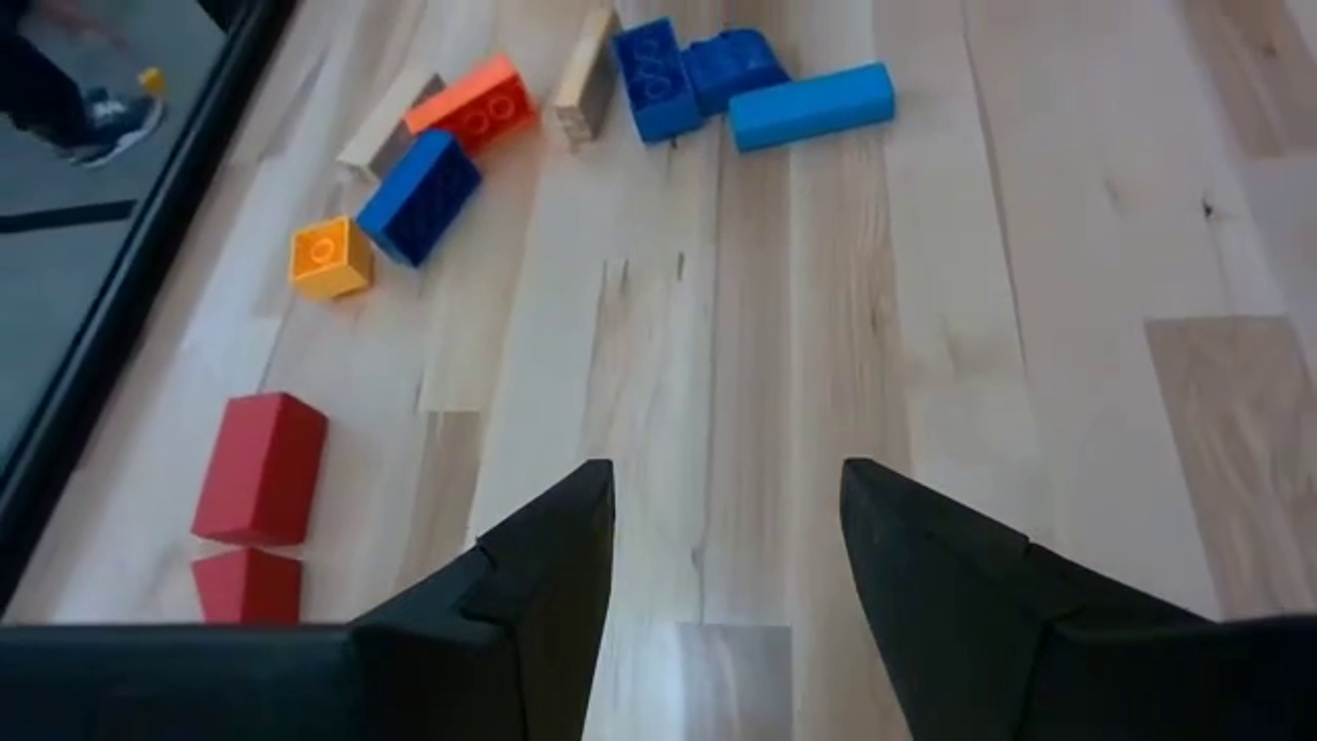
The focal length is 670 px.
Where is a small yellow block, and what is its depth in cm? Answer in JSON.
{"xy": [330, 256], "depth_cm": 33.3}
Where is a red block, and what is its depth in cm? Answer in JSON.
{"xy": [262, 464], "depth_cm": 27.5}
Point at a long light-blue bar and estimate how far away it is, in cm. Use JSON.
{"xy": [811, 108], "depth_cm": 31.4}
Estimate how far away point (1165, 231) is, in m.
0.264
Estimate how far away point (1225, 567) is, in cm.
21.0
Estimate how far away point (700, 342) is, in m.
0.289
